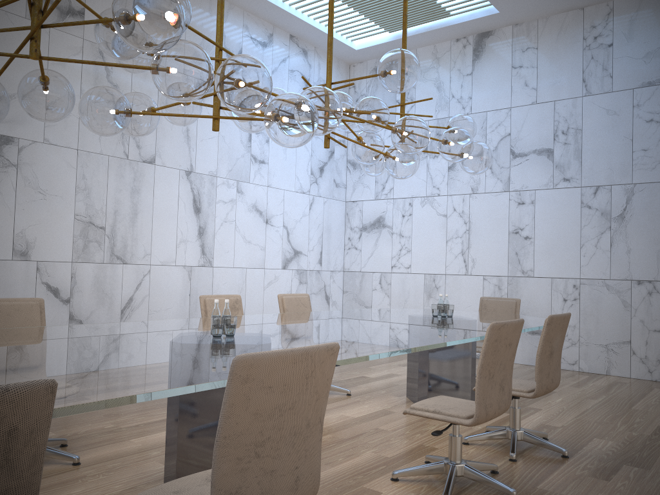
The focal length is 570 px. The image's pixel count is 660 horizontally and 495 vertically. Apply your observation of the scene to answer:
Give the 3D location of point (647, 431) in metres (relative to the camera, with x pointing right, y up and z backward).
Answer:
(2.63, -1.52, -4.73)

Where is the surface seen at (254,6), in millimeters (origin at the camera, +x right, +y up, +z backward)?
(-1084, 3454, -8180)

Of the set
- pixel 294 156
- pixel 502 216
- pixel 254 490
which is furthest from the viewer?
pixel 294 156

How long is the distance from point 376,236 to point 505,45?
3.61m

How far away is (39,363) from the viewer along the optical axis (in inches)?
89.4

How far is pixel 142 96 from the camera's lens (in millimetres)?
3561

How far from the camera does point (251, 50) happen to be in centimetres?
844

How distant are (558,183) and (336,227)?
3.75 metres

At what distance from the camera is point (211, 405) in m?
3.12

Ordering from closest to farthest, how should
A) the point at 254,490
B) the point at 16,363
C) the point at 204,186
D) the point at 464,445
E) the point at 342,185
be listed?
the point at 254,490
the point at 16,363
the point at 464,445
the point at 204,186
the point at 342,185

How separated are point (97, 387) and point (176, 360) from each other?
588 millimetres

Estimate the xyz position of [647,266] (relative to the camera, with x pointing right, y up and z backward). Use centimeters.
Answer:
(403, -24, -726)

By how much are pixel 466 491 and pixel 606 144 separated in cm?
592

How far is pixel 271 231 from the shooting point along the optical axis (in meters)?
8.76

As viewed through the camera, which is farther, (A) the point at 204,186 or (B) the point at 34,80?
(A) the point at 204,186

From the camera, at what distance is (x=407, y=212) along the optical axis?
9.47m

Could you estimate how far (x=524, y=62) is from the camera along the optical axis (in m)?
8.39

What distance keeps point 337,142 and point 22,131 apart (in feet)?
11.8

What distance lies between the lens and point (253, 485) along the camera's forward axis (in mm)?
1740

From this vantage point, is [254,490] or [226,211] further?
[226,211]

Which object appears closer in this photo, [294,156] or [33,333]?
[33,333]

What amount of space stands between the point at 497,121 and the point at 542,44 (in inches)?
48.2

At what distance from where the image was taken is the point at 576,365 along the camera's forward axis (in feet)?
25.3
